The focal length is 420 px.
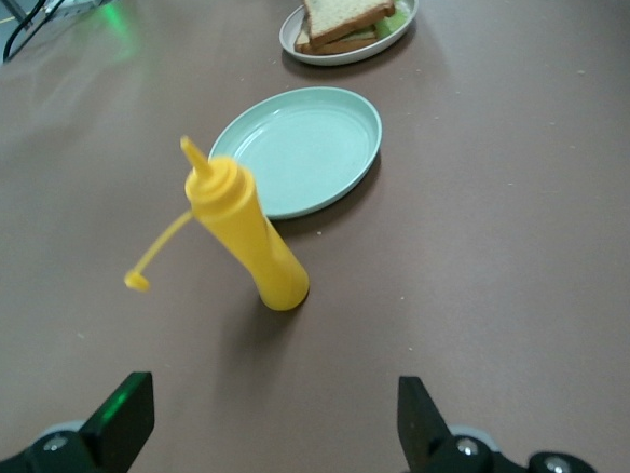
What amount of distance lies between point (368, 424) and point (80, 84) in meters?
0.763

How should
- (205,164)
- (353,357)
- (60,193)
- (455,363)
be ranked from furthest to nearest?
(60,193)
(353,357)
(455,363)
(205,164)

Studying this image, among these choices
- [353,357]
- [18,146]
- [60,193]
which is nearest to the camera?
[353,357]

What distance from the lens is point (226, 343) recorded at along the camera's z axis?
35.6 cm

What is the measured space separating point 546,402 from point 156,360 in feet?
0.995

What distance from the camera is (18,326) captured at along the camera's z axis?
42.9 centimetres

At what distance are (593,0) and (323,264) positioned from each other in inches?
18.85

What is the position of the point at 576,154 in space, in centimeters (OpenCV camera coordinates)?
(23.9, -7.4, 38.2)

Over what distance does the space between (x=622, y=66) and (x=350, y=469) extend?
471 millimetres

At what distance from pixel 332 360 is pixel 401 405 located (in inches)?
7.44

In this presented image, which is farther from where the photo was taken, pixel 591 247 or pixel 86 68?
pixel 86 68

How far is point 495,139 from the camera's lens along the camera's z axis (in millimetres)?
417

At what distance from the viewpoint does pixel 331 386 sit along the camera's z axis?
1.025ft

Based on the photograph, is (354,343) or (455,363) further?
(354,343)

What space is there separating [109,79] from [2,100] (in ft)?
0.824

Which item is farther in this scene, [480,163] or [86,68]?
[86,68]

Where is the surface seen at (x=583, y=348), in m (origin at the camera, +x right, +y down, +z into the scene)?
(0.183, 0.076, 0.287)

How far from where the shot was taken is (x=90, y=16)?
94.5 centimetres

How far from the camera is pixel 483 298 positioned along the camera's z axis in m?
0.324

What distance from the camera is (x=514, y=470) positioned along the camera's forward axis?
103 mm

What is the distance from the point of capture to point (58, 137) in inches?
25.37

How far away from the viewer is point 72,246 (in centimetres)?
48.4

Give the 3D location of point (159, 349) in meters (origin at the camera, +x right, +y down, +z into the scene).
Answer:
(-0.139, 0.101, 0.369)
